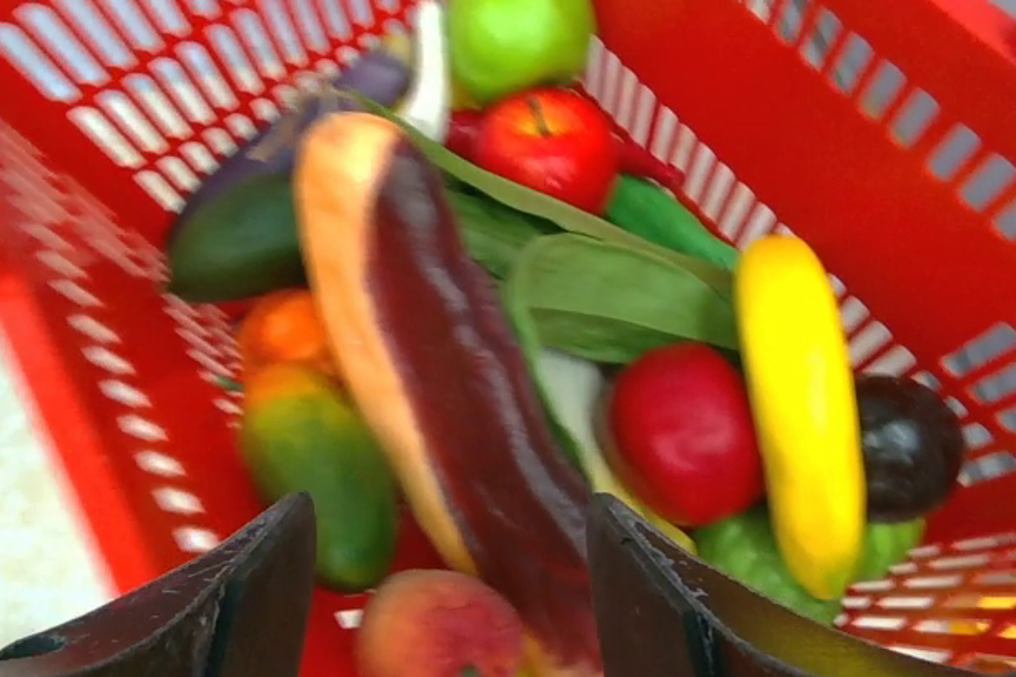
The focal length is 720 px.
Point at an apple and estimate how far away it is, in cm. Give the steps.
Location: (546, 145)
Edges: (486, 112), (617, 166)
Span in pixels = √((617 − 486)² + (166 − 112)²) = 142 px
Actual span ≈ 7.2 cm
Depth = focal length × actual span ÷ span in pixels = 720 × 7.2 ÷ 142 = 36.5 cm
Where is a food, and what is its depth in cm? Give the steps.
Location: (438, 647)
Edges: (357, 632), (511, 676)
Span in pixels = √((511 − 357)² + (676 − 632)²) = 160 px
Actual span ≈ 5.9 cm
Depth = focal length × actual span ÷ span in pixels = 720 × 5.9 ÷ 160 = 26.6 cm
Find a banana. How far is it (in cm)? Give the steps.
Location: (785, 306)
Edges: (775, 237), (838, 596)
Span in pixels = √((838 − 775)² + (596 − 237)²) = 364 px
Actual span ≈ 14.9 cm
Depth = focal length × actual span ÷ span in pixels = 720 × 14.9 ÷ 364 = 29.5 cm
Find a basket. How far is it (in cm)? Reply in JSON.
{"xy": [956, 148], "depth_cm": 24.6}
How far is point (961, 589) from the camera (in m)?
0.279
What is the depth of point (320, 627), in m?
0.253
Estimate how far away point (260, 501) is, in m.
0.295
